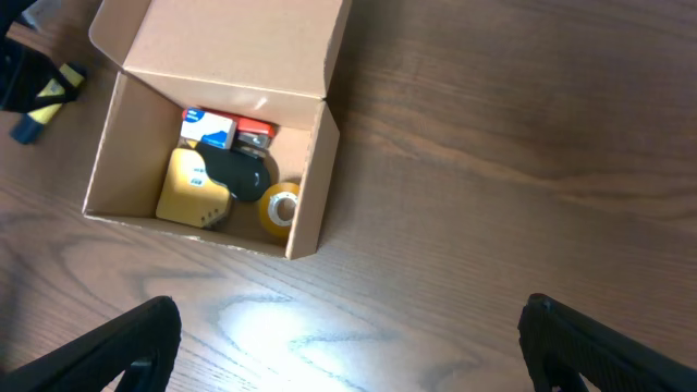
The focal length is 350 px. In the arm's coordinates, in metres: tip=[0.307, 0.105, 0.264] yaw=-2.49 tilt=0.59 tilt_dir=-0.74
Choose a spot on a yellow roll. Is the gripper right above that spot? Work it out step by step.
Yellow roll: at (284, 191)
Spot straight below the gripper: (377, 269)
Gap right in the picture ≈ -0.094 m
Gap up in the picture ≈ 0.079 m
Picture right, in the arm's axes = (cos(yaw), sin(yaw)) = (cos(-2.49), sin(-2.49)) = (-0.795, -0.606)
Picture up, in the arm's axes = (-sin(yaw), cos(yaw)) = (0.606, -0.795)
Move = gap right × picture right + gap up × picture up = -0.094 × (-0.795, -0.606) + 0.079 × (0.606, -0.795) = (0.123, -0.006) m
Target = tip + move = (0.307, 0.105) + (0.123, -0.006) = (0.430, 0.099) m
Distance to move = √(0.123² + (-0.006)²) = 0.123 m
Lined up (within 0.02 m)? 0.123 ≥ 0.02, so no
